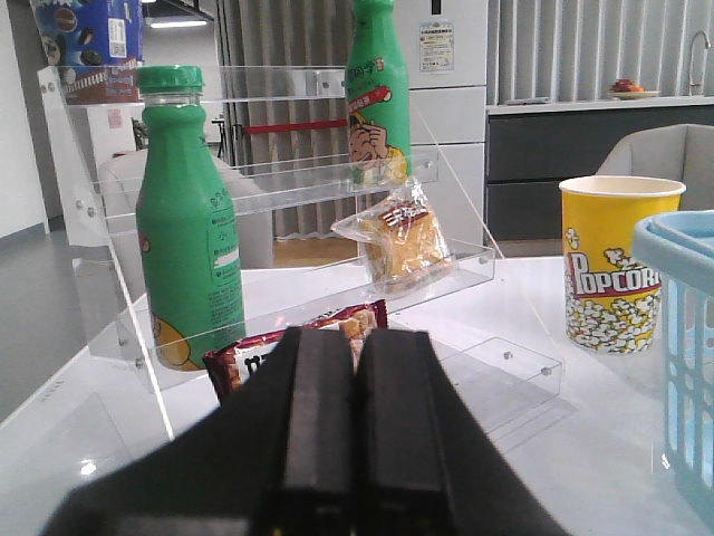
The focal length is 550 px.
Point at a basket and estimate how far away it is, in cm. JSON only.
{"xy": [673, 242], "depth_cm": 33.8}
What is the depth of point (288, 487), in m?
0.07
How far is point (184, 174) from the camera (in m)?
0.36
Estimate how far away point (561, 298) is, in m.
0.75
